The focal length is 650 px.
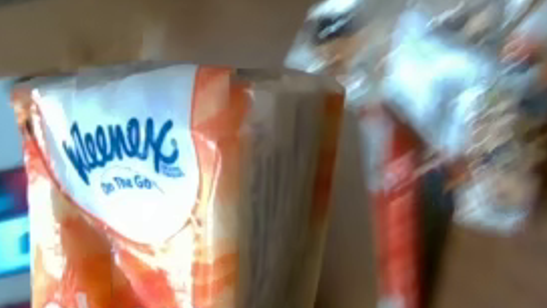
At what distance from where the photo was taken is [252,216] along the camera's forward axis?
0.093 metres

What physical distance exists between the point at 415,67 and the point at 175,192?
17.1 cm

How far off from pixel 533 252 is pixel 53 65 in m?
0.779

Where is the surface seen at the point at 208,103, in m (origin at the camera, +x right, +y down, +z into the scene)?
(-0.009, -0.007, 0.092)

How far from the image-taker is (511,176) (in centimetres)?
22.7

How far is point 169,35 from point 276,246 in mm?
723

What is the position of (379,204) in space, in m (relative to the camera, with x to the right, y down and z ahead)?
(0.047, 0.022, 0.299)

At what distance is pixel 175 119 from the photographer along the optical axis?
96 millimetres

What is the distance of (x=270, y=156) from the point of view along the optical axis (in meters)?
0.094

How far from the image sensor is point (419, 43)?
24.7 centimetres

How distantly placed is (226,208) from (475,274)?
22.6cm

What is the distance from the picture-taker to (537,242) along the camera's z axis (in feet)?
0.820

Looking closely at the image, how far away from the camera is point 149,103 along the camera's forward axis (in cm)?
10.0

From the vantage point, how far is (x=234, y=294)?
0.300 ft

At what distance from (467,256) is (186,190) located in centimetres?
22.2

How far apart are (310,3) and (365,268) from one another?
16.3 cm

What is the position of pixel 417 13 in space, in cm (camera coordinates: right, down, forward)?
(5.4, -5.3, 24.7)

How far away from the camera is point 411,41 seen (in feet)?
0.823
